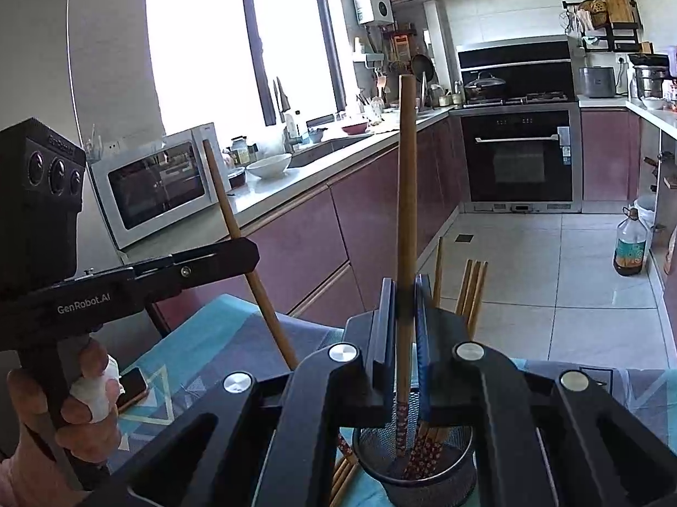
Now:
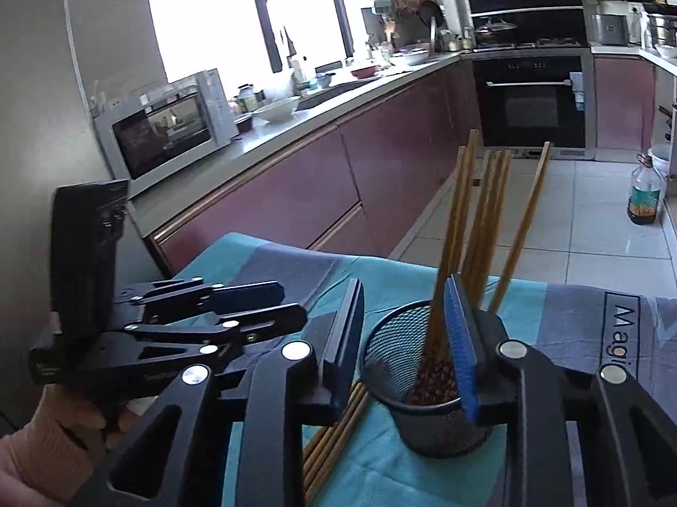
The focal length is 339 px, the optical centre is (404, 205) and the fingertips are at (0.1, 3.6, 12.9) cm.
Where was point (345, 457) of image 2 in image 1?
out of view
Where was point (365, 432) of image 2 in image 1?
[356, 495]
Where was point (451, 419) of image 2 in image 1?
[434, 488]
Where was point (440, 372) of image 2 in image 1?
[422, 446]
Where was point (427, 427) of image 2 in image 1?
[414, 495]
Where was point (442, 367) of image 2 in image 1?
[424, 442]
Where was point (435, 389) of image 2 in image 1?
[418, 461]
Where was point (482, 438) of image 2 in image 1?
[463, 501]
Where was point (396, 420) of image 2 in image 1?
[385, 486]
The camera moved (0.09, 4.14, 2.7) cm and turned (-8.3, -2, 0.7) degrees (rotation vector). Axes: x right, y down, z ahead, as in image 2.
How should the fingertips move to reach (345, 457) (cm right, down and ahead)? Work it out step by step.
In image 1: out of view, so can't triangulate
Depth ≈ 21.7 cm
Right of the camera ≈ -4.8 cm
Down from the camera ≈ 20.6 cm
Offset = (right, down, depth) − fingertips = (-4.8, 20.6, 21.7) − (0.1, 3.6, 12.9) = (-4.9, 17.0, 8.8) cm
Between the fingers? no
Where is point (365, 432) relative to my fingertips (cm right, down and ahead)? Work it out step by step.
In image 1: (356, 495)
Lens distortion: too large to triangulate
Depth ≈ 23.7 cm
Right of the camera ≈ -3.3 cm
Down from the camera ≈ 19.1 cm
Offset = (right, down, depth) − fingertips = (-3.3, 19.1, 23.7) − (0.1, 3.6, 12.9) = (-3.4, 15.5, 10.8) cm
Between the fingers? no
